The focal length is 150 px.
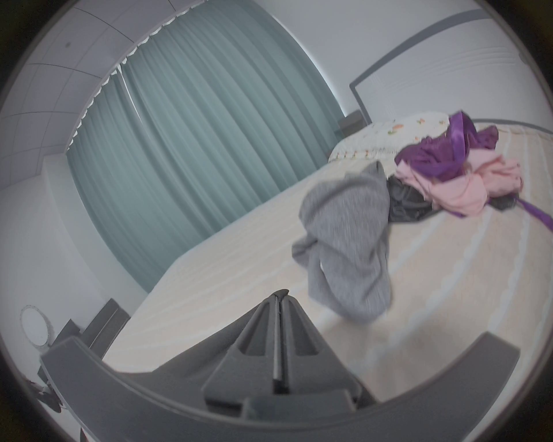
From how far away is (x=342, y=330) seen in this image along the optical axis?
0.468 ft

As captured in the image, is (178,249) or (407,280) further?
(178,249)

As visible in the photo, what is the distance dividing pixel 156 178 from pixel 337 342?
1.78m

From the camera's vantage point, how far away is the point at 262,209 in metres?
0.94

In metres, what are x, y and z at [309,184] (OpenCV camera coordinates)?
(0.183, -0.199, 0.805)

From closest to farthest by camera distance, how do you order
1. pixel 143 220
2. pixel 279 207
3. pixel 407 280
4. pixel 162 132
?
pixel 407 280, pixel 279 207, pixel 162 132, pixel 143 220

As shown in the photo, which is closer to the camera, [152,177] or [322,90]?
[322,90]

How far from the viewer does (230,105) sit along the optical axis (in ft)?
3.48

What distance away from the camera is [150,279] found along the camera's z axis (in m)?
1.66

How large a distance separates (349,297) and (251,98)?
4.901 ft

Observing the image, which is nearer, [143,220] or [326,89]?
[326,89]

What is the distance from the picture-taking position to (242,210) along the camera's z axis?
138.8 cm

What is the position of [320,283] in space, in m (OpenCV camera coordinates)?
(0.059, 0.084, 0.186)

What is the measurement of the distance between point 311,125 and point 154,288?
1.84m

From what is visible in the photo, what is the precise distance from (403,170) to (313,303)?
29.2cm

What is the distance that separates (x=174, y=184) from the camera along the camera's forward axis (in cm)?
126.9

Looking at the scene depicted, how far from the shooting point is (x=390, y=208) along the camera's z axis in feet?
0.78

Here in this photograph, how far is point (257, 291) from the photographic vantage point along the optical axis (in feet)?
0.95

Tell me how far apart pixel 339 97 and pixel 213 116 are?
3.899 ft

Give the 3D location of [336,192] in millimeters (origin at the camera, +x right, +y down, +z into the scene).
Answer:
(91, -43, 214)

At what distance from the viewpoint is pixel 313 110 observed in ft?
3.84

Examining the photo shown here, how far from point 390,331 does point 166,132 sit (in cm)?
178.0

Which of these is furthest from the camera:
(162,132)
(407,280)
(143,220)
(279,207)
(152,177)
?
(143,220)
